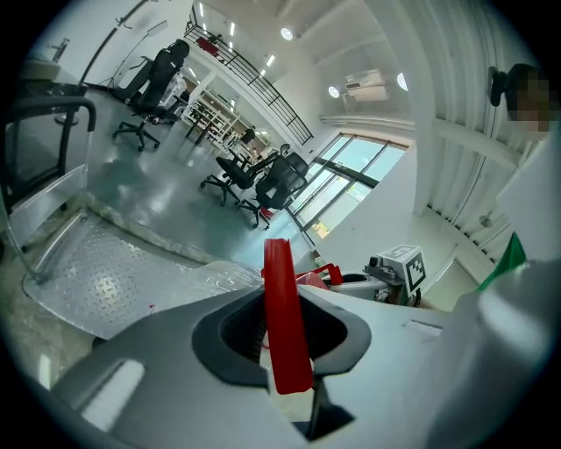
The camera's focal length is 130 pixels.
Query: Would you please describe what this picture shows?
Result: A fisheye view from a gripper shows a red bar in the foreground, with a metal platform, black office chairs, a shiny floor and large windows in a bright, high-ceilinged room beyond.
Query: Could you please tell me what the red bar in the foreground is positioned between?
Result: The red bar is between the dark jaws of the gripper.
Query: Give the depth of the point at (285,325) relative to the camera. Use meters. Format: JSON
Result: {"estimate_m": 0.07}
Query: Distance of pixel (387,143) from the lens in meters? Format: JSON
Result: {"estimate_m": 3.33}
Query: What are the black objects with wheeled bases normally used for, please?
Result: They are office chairs, normally used for sitting at a desk or workstation.
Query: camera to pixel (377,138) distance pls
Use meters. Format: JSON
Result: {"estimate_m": 3.64}
